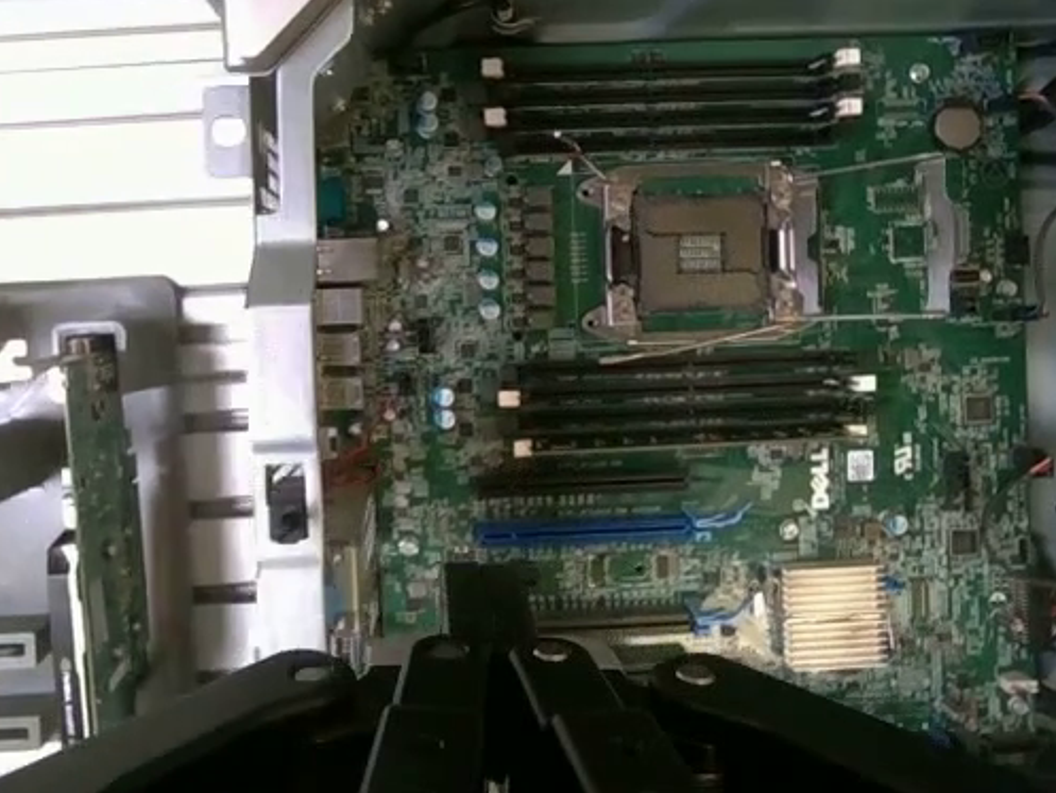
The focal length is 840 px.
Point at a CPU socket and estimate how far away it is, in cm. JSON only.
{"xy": [708, 243], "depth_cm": 35.5}
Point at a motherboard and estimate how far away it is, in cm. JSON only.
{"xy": [670, 311], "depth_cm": 35.4}
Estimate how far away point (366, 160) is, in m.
0.356
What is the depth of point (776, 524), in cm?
35.9
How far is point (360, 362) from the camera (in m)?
0.342
